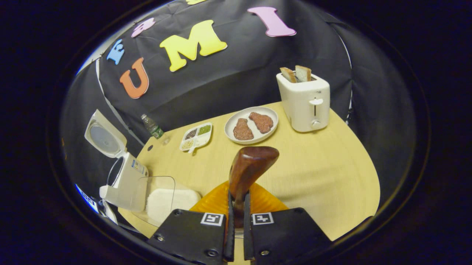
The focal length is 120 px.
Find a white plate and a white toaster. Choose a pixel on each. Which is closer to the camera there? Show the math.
White plate: at (263, 110), depth: about 44.7 cm
White toaster: at (304, 95), depth: about 23.0 cm
Compare the depths: 23.0 < 44.7
Closer to the camera: white toaster
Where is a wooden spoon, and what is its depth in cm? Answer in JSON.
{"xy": [256, 157], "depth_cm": 7.8}
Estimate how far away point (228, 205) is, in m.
0.088
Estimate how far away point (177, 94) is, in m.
0.602
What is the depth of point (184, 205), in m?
0.241
